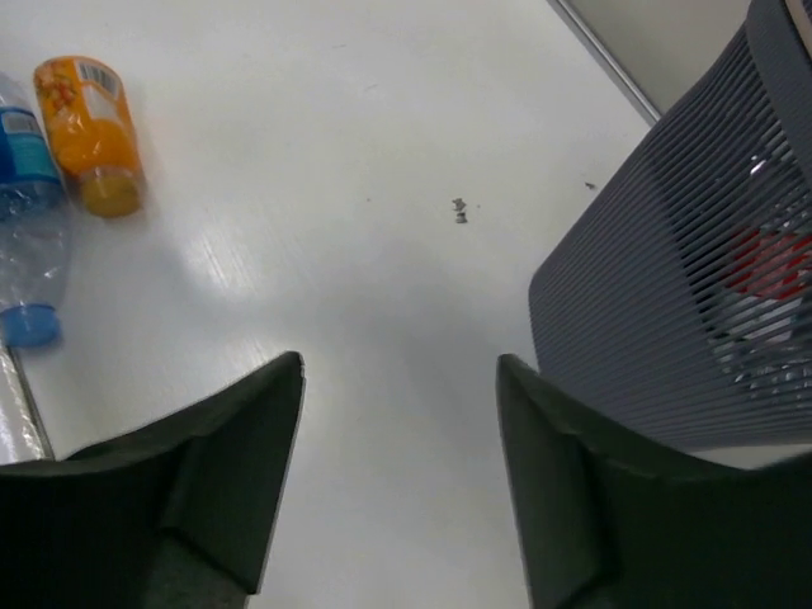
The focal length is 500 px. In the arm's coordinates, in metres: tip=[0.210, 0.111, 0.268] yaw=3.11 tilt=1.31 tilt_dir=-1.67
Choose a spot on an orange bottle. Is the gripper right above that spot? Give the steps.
Orange bottle: at (80, 94)
Where the gripper would land: (329, 463)
Offset right in the picture ≈ -0.214 m
Offset up in the picture ≈ 0.255 m
Picture right, in the arm's axes = (cos(yaw), sin(yaw)) = (cos(3.11), sin(3.11)) = (-1.000, 0.032)
Picture up, in the arm's axes = (-sin(yaw), cos(yaw)) = (-0.032, -1.000)
Move = offset right × picture right + offset up × picture up = -0.214 × (-1.000, 0.032) + 0.255 × (-0.032, -1.000) = (0.206, -0.262) m
Goal = tip + move = (0.210, 0.111) + (0.206, -0.262) = (0.416, -0.151) m
Length of the move = √(0.206² + (-0.262)²) = 0.333 m
Lined up (within 0.02 m)? 0.333 ≥ 0.02, so no
